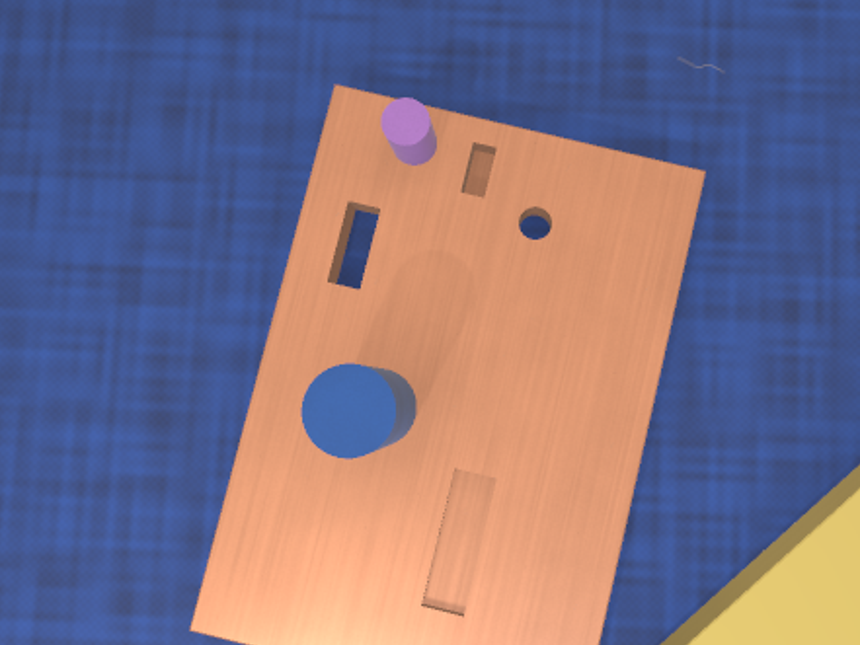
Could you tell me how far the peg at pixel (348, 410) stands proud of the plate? approx. 4.8 cm
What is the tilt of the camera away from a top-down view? approx. 7 degrees
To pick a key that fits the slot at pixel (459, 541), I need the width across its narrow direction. approx. 1.3 cm
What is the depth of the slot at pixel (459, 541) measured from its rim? approx. 0.3 cm
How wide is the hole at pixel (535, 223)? approx. 1.0 cm
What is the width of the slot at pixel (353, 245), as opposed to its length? approx. 1.1 cm
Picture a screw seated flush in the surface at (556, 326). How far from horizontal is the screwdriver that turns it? approx. 90 degrees
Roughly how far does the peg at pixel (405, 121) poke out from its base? approx. 2.4 cm
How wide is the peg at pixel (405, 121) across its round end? approx. 1.4 cm
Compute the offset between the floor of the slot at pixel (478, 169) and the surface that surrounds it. approx. 1.0 cm
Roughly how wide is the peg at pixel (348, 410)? approx. 2.4 cm
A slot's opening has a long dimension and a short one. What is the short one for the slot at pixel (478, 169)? approx. 0.8 cm
